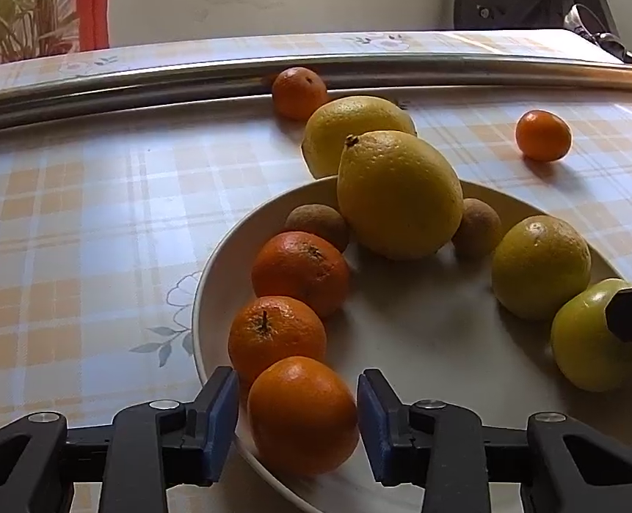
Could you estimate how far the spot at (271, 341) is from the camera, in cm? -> Roughly 18.7 cm.
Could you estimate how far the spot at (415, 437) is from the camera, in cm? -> Roughly 10.6 cm.
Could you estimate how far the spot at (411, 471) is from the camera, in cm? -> Roughly 10.2 cm.
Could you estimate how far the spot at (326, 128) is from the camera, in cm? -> Roughly 28.2 cm.
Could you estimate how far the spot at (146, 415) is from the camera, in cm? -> Roughly 9.9 cm.
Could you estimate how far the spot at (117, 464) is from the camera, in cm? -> Roughly 7.9 cm.
